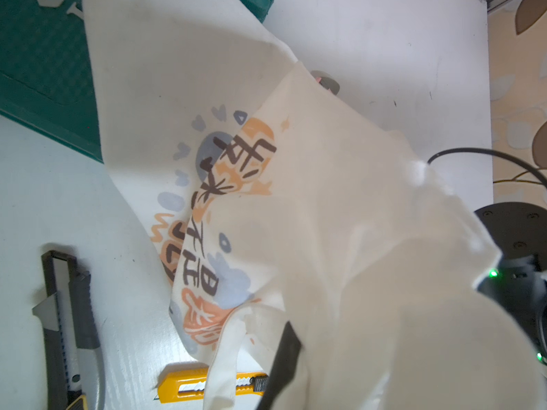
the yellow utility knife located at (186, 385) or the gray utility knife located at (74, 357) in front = the gray utility knife
